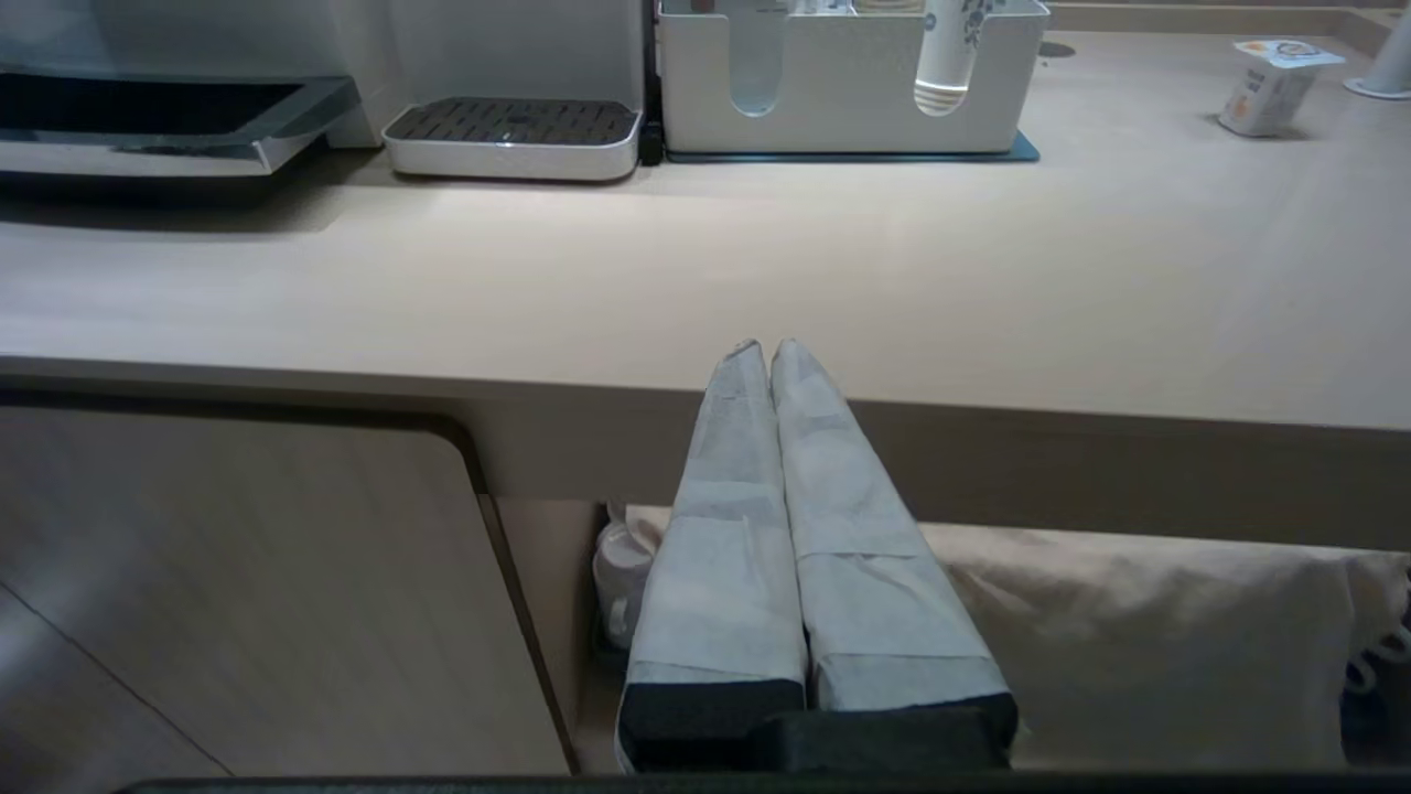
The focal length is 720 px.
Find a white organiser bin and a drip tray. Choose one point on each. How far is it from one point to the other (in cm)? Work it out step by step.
White organiser bin: at (848, 104), depth ≈ 54.4 cm
Drip tray: at (514, 139), depth ≈ 52.8 cm
Offset across the image ≈ 25.3 cm
Depth offset = 54.4 − 52.8 = 1.6 cm
Distance = √(offset across the image² + depth offset²) = √(25.3² + 1.6²) = 25.4 cm
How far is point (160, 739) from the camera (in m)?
0.751
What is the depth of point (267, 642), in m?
0.576
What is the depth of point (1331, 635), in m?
0.632
